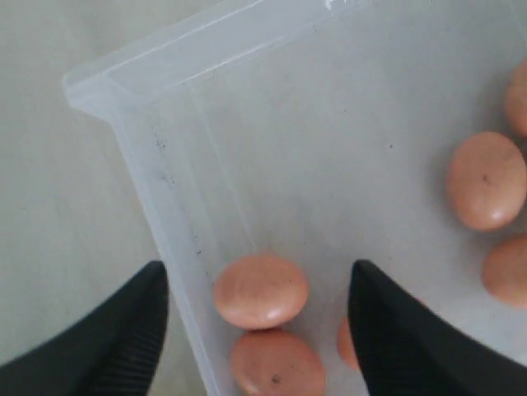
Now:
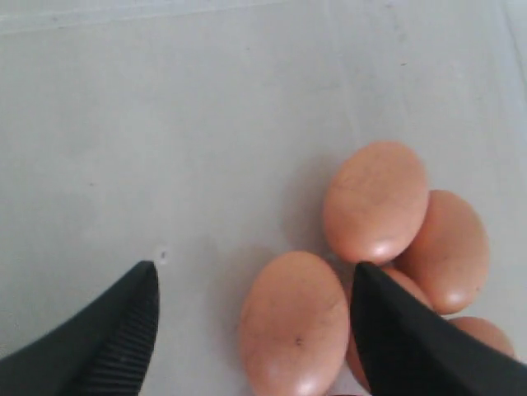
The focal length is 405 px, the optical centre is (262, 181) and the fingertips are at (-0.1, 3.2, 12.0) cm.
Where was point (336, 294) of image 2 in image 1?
[513, 151]
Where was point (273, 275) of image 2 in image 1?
[467, 147]
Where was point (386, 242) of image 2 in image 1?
out of view
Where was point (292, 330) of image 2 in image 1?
[481, 173]
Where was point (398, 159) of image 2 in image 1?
out of view
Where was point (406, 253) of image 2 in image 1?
out of view
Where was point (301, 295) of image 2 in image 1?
[487, 154]
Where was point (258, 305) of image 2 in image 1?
[458, 165]
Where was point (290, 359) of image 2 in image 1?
[481, 189]
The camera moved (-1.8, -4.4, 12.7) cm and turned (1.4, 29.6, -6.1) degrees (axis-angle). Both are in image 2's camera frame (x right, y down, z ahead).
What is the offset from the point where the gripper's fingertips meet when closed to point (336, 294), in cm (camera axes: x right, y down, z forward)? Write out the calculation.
Same point in image 1: (513, 151)
Lens distortion: small
With the camera's turn undone = (513, 151) rotated by (-1.4, -29.6, 6.1) degrees = (279, 177)
Parallax in y = 177 - 294 = -117 px
Pixels from centre = 177 - 181 = -4 px
Depth = (focal length · move down - pixels from centre · move ahead) / parallax = (405 · (-4.4) - (-4) · 12.7) / (-117) = (-1782 - (-50.8)) / (-117) = -1731.2 / (-117) = 14.8 cm
Right of the camera = (x - centre x) · depth / focal length = (336 - 262) · 14.8 / 405 = 2.7 cm
Down from the camera = (y - centre y) · depth / focal length = (294 - 181) · 14.8 / 405 = 4.1 cm
From the fingertips = (right, down, depth) - fingertips = (2.7, 4.1, 14.8) - (-0.1, 3.2, 12.0) = (2.8, 0.9, 2.8) cm
Is that point where the fingertips would close? no
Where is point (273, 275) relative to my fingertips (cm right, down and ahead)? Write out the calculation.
Same point in image 1: (467, 147)
Lens distortion: small
With the camera's turn undone = (467, 147) rotated by (-1.4, -29.6, 6.1) degrees = (244, 169)
Parallax in y = 169 - 275 = -106 px
Pixels from centre = 169 - 181 = -12 px
Depth = (focal length · move down - pixels from centre · move ahead) / parallax = (405 · (-4.4) - (-12) · 12.7) / (-106) = (-1782 - (-152.4)) / (-106) = -1629.6 / (-106) = 15.4 cm
Right of the camera = (x - centre x) · depth / focal length = (273 - 262) · 15.4 / 405 = 0.4 cm
Down from the camera = (y - centre y) · depth / focal length = (275 - 181) · 15.4 / 405 = 3.6 cm
From the fingertips = (right, down, depth) - fingertips = (0.4, 3.6, 15.4) - (-0.1, 3.2, 12.0) = (0.5, 0.4, 3.4) cm
Is that point where the fingertips would close? no
